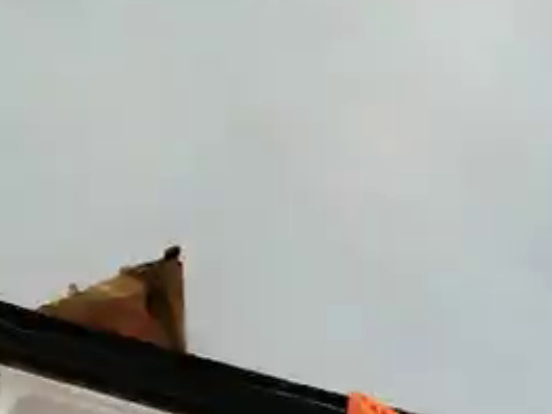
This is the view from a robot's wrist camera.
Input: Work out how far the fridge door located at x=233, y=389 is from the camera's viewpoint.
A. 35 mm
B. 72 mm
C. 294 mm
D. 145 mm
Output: C
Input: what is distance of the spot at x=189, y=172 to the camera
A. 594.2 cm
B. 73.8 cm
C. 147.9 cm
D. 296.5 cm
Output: C
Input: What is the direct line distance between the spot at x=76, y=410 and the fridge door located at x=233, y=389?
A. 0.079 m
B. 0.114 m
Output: B
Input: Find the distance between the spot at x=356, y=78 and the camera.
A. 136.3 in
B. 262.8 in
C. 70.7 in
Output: C
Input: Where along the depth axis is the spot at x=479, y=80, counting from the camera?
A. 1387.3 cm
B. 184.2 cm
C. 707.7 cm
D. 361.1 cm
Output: B
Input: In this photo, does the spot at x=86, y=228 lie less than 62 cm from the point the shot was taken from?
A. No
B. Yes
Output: A
